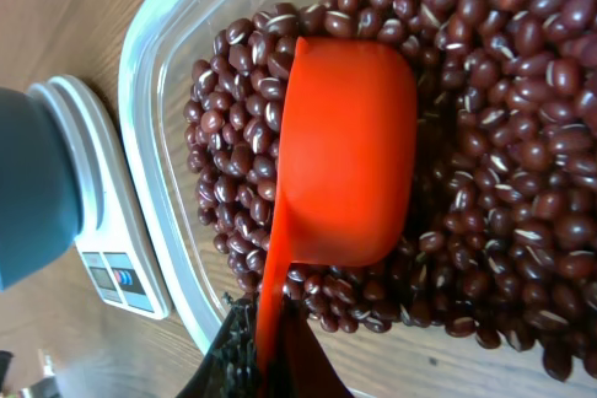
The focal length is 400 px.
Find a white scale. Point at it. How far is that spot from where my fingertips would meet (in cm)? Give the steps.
Where the fingertips would meet: at (274, 321), depth ~ 9.5 cm
White scale: at (113, 243), depth ~ 33.0 cm
Forward = object depth - fingertip depth = 33.0 - 9.5 = 23.5 cm
Right of the fingertips ~ -13.4 cm
Down from the fingertips ~ 2.2 cm
Total distance = sqrt(forward**2 + right**2 + down**2) = sqrt(23.5**2 + (-13.4)**2 + 2.2**2) = 27.1 cm
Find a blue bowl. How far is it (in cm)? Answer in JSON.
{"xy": [4, 145], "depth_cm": 26.2}
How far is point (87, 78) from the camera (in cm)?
34.3
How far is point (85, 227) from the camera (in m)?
0.323
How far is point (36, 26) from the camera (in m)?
0.417
